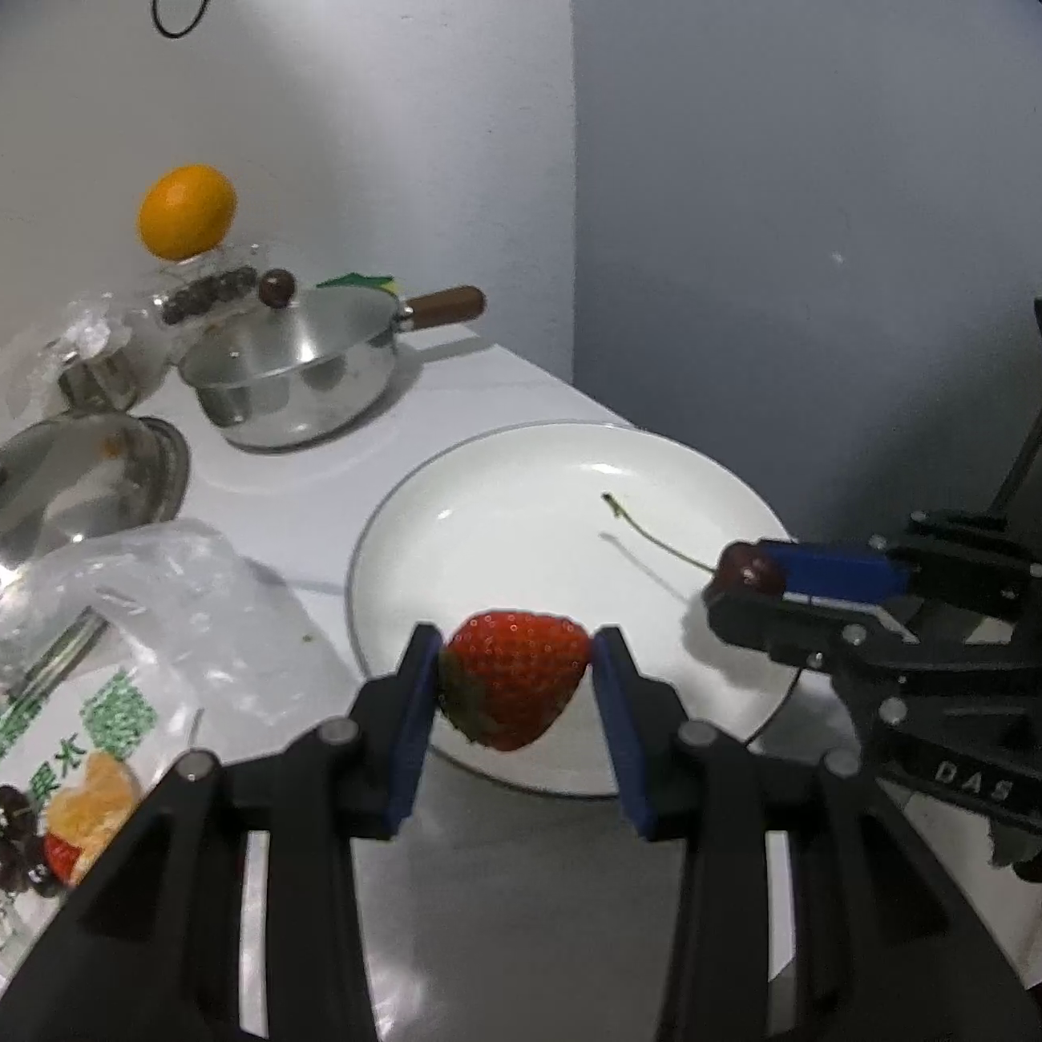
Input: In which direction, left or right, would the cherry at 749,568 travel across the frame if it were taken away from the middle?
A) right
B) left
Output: A) right
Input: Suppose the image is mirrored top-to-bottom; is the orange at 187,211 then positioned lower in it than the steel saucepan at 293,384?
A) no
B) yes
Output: B) yes
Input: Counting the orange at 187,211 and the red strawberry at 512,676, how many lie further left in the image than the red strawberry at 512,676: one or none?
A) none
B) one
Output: B) one
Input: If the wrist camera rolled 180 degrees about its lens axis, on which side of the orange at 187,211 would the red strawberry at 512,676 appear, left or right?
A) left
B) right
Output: A) left
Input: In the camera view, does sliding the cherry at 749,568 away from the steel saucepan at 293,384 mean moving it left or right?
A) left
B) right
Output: B) right
